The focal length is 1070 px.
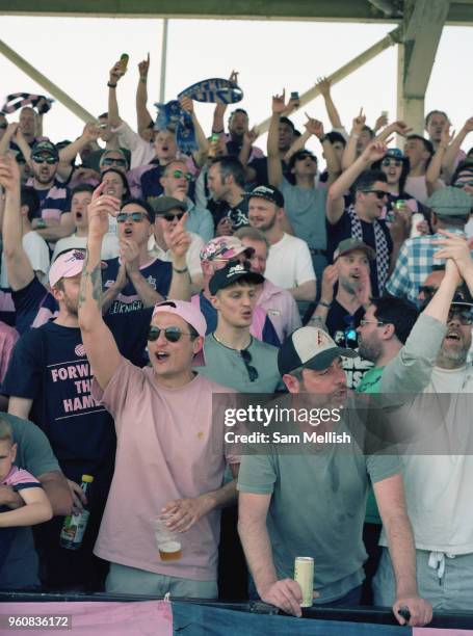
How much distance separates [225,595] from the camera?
16.1ft

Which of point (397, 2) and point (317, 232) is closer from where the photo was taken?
point (317, 232)

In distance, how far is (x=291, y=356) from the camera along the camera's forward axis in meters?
4.74

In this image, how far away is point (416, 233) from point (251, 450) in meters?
4.00

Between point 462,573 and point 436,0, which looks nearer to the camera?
point 462,573

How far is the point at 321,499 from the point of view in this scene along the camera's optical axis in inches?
178

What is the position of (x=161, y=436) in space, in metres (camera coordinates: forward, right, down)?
(4.75, -0.33, 0.53)

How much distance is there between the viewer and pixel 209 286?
596cm

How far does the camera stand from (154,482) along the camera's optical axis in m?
4.69

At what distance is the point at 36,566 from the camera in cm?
449

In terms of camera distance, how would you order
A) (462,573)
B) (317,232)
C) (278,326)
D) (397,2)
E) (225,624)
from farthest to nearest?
(397,2)
(317,232)
(278,326)
(462,573)
(225,624)

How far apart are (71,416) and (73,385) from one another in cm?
15

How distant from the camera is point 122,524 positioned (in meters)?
4.68

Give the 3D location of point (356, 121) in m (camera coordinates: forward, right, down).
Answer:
(9.45, 1.06, -1.75)

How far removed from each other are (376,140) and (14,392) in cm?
438

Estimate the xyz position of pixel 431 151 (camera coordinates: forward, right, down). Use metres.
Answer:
(10.38, 1.90, -1.62)

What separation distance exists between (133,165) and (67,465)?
18.5 feet

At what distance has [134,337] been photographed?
217 inches

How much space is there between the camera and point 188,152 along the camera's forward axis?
396 inches

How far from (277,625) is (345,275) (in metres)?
3.60

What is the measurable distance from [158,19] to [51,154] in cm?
426

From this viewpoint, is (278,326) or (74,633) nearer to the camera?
(74,633)

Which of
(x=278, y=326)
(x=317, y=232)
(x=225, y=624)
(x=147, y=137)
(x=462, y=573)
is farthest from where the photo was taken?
(x=147, y=137)
